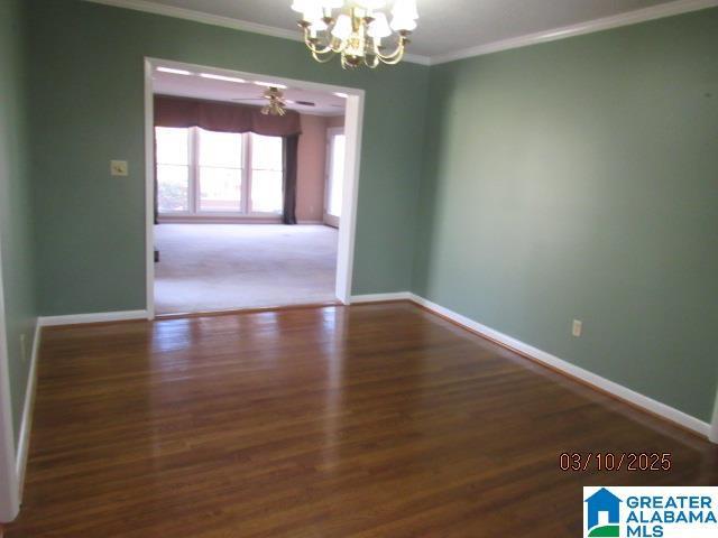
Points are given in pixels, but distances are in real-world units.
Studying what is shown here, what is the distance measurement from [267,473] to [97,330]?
7.85 ft

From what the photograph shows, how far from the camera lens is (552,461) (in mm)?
2621

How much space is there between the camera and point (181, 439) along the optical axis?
262 cm

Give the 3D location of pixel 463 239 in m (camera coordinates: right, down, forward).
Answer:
(0.95, -0.27, 4.78)

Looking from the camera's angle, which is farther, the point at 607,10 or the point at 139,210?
the point at 139,210

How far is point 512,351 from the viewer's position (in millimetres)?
4223

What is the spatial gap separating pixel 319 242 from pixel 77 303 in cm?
514

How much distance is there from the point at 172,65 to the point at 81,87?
675 mm

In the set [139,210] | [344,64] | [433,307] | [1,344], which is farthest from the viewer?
[433,307]

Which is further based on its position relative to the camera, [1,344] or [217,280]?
[217,280]

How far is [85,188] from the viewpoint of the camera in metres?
4.00

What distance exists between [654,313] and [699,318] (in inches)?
10.2

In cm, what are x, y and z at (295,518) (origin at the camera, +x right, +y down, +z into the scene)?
(-25, 100, 210)

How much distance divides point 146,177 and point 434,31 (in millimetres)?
2520

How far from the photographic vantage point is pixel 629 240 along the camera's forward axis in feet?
11.0

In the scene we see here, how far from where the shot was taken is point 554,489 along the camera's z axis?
239 centimetres

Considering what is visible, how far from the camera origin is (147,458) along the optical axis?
2.44 m

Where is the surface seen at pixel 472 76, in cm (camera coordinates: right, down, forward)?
(99, -167, 457)

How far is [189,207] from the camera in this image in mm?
10617

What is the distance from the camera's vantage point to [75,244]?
13.3 feet

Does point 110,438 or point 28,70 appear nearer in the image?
point 110,438

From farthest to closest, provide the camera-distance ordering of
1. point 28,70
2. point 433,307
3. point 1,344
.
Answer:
point 433,307
point 28,70
point 1,344

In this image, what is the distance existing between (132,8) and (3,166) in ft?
7.11
